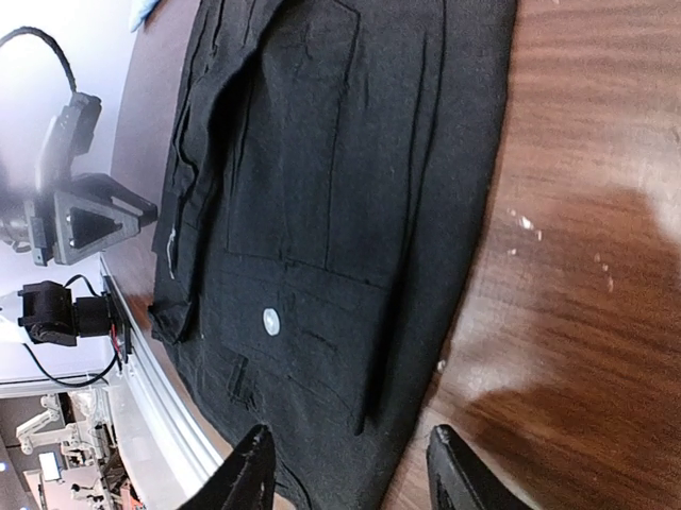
From the camera's viewpoint, is the small pale button at (269,319) closer in than the black shirt at (341,138)? Reply YES or NO. NO
Depth of the surface at (363,285) from the viewer? Tell me briefly. Depth: 0.111 m.
Which is farther from the spot the photo was taken from, the surface at (387,338) or the surface at (195,265)? Answer in a sentence. It's the surface at (195,265).
